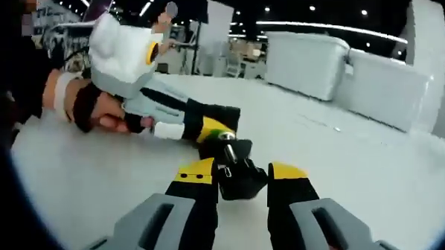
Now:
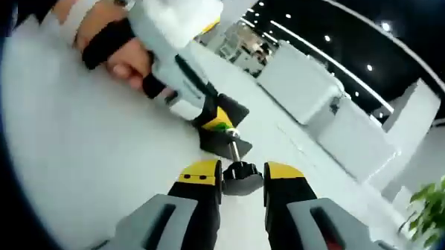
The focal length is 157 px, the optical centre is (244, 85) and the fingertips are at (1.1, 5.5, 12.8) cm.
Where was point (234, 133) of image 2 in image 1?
[228, 136]
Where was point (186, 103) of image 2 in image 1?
[162, 123]
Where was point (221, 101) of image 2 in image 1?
[204, 110]
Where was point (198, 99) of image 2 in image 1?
[176, 116]
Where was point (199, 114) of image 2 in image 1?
[184, 130]
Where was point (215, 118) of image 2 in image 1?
[203, 128]
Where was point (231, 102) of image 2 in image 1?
[215, 107]
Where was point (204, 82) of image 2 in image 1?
[183, 101]
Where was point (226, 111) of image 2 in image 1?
[215, 117]
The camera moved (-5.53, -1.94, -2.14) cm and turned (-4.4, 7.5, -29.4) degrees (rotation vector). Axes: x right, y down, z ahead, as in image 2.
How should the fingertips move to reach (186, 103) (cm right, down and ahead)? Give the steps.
In image 1: (162, 123)
Lens distortion: too large to triangulate
Depth by eye ≈ 14.4 cm
Right of the camera ≈ -5.7 cm
Down from the camera ≈ 1.7 cm
Offset = (right, down, depth) − fingertips = (-5.7, 1.7, 14.4) − (1.1, 5.5, 12.8) = (-6.8, -3.8, 1.6) cm
Is that point where the fingertips would close? no
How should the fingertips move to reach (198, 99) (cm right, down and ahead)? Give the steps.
In image 1: (176, 116)
Lens distortion: too large to triangulate
Depth by eye ≈ 15.8 cm
Right of the camera ≈ -4.8 cm
Down from the camera ≈ 1.5 cm
Offset = (right, down, depth) − fingertips = (-4.8, 1.5, 15.8) − (1.1, 5.5, 12.8) = (-5.9, -4.0, 3.0) cm
Is that point where the fingertips would close? no
